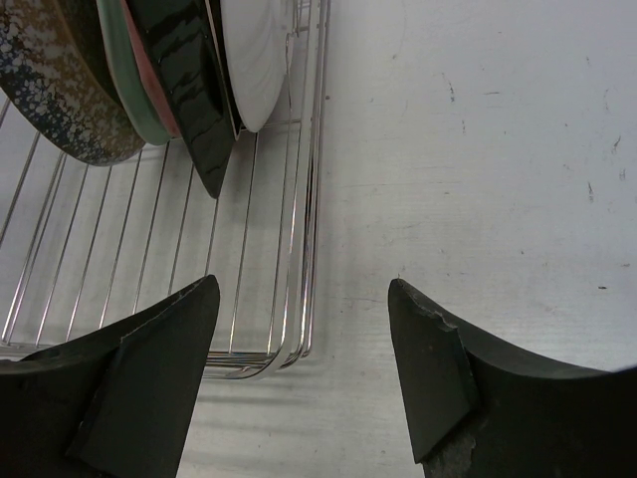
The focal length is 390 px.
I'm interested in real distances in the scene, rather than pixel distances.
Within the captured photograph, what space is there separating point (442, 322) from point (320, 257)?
0.212 metres

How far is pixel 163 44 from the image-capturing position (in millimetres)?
177

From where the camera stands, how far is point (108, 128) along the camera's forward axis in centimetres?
26.7

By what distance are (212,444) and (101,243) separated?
8.63 inches

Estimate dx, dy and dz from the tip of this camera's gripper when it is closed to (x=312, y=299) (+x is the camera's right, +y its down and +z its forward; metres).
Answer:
(0.001, 0.025, 0.148)

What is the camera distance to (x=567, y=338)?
0.245 metres

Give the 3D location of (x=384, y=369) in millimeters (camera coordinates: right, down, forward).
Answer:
(45, 86, 267)

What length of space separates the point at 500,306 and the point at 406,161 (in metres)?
0.133

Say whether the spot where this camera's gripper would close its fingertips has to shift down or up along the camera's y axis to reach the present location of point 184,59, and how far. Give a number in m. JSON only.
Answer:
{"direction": "up", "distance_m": 0.111}

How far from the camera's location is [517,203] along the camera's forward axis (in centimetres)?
28.3

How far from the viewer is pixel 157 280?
34.2 centimetres

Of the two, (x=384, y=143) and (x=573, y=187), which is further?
(x=384, y=143)

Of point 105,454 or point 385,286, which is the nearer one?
point 105,454

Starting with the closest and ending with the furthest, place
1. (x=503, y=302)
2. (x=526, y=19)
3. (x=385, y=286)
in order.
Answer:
1. (x=503, y=302)
2. (x=385, y=286)
3. (x=526, y=19)

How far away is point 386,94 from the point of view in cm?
34.8

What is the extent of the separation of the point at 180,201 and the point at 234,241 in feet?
0.247

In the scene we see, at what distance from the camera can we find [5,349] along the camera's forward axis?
34.9 cm

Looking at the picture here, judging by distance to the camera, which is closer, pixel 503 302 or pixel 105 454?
pixel 105 454

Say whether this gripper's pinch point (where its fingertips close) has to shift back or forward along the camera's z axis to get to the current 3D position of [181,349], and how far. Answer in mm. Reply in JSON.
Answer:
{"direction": "back", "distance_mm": 39}

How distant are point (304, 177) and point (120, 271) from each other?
0.189m

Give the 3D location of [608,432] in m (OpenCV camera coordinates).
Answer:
(0.033, 0.021, 0.044)

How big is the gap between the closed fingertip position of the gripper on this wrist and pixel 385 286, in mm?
150

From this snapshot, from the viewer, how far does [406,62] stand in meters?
0.355

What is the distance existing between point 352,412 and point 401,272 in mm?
104

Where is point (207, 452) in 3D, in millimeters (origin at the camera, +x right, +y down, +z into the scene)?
(-80, 149, 278)

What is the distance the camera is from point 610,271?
252mm

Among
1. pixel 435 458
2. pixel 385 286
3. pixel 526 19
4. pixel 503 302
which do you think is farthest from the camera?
pixel 526 19
